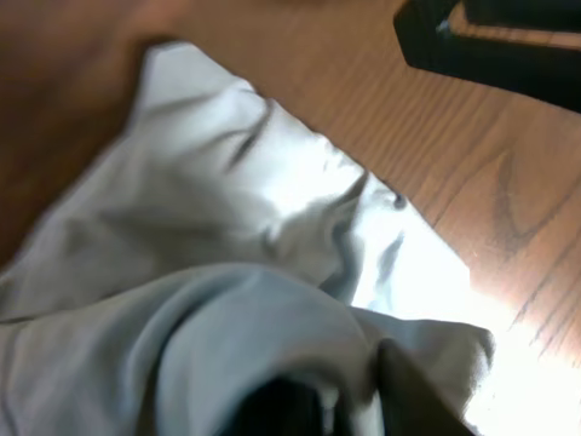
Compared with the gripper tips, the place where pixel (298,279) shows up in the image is higher.
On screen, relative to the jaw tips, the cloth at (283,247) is higher.
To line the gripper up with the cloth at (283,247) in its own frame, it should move 31 mm to the left and 30 mm down.
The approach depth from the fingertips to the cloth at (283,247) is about 104 mm.
